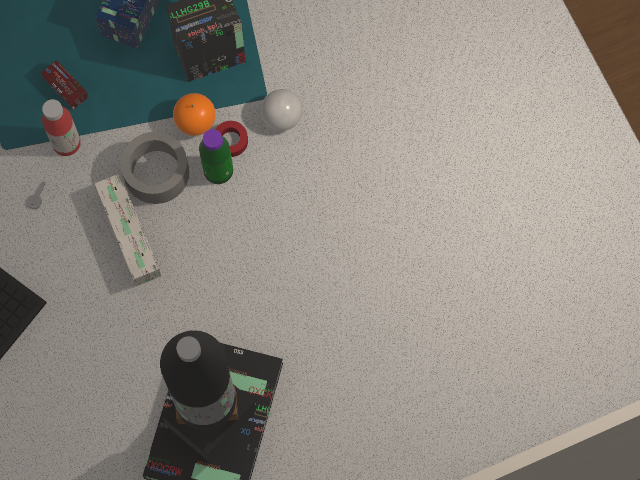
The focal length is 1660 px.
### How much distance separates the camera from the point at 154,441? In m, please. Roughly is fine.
2.5

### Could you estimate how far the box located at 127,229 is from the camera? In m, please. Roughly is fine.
2.6

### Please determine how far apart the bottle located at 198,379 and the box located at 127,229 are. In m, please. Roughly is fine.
0.5

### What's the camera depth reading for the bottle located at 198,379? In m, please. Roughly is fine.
2.2

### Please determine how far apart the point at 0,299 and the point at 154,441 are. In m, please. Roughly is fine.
0.3

